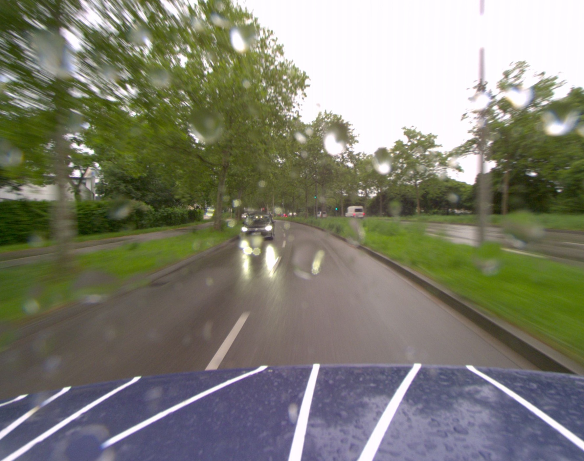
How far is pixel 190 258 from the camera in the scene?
1119 centimetres

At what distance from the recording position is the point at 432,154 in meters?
36.2

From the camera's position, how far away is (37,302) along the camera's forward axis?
5.98m

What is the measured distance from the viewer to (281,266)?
31.1 ft

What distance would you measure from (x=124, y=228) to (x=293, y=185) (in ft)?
104

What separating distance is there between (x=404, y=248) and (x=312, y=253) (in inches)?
138

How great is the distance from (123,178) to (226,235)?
22197 mm

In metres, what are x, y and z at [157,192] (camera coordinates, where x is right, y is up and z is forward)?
(-15.66, 4.52, 36.69)

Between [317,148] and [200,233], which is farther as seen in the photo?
[317,148]

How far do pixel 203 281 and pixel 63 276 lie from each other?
122 inches

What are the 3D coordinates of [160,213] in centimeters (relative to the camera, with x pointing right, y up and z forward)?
(-1439, 194, 3460)

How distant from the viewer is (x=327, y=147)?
3377 cm

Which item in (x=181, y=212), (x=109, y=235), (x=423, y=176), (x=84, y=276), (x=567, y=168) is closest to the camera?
(x=84, y=276)

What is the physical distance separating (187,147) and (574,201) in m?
32.7

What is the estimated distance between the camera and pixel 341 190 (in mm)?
69787

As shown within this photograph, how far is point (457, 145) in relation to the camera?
24.9 metres

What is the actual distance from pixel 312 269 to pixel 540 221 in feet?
52.1

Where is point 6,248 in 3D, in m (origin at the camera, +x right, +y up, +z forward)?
(-14.15, -0.86, 16.34)

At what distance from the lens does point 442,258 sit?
24.5 feet

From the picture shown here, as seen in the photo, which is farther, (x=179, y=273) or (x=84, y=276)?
(x=179, y=273)

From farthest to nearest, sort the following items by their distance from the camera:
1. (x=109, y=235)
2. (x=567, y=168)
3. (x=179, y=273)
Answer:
(x=567, y=168)
(x=109, y=235)
(x=179, y=273)

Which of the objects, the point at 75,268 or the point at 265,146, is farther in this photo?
the point at 265,146

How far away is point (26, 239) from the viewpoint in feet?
58.5
